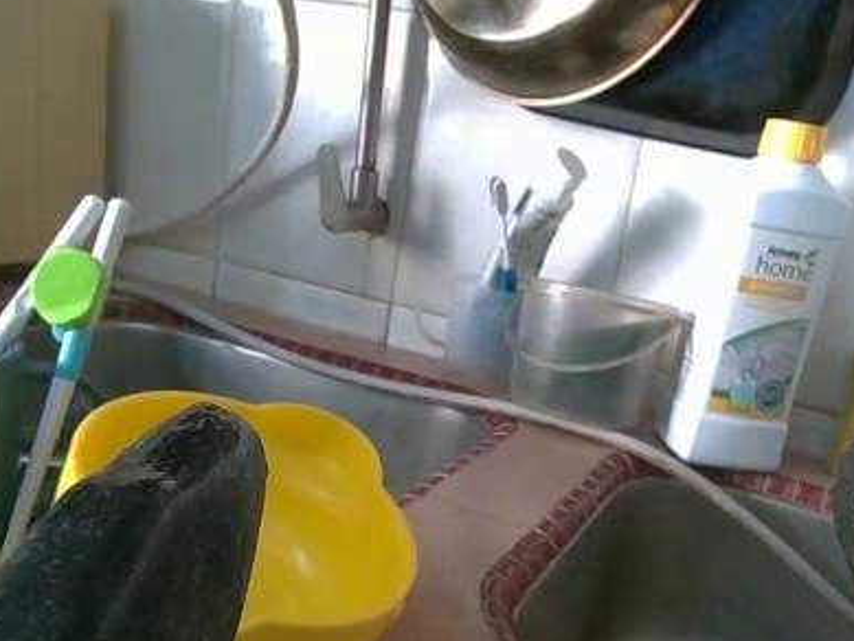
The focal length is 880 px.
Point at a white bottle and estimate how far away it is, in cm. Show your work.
Position in the image: (756, 317)
Edge pixels: (713, 463), (810, 125)
Apparent size = √((810 - 713)² + (463 - 125)²) = 352 px
Physical size ≈ 22.1 cm
Depth = focal length × physical size / apparent size = 880 × 22.1 / 352 = 55.2 cm
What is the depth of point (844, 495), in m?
0.098
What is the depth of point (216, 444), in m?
0.086
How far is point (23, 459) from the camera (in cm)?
29.1
